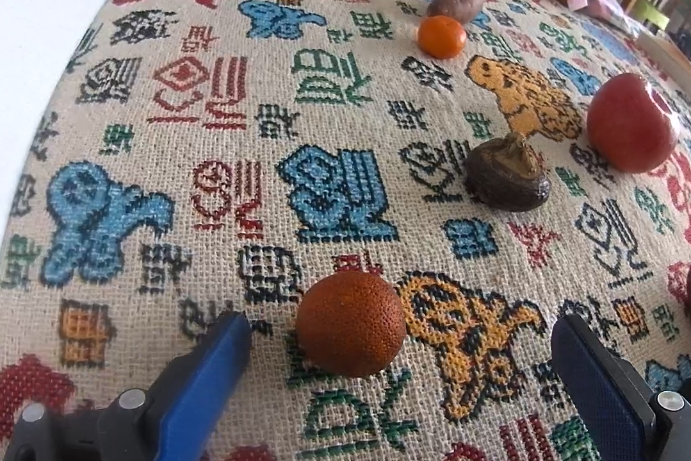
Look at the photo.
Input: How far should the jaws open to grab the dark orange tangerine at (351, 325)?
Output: 3.3 centimeters.
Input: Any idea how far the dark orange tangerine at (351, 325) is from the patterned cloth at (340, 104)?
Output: 12.9 centimeters.
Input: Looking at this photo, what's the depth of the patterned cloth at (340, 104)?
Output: 19.8 centimeters.
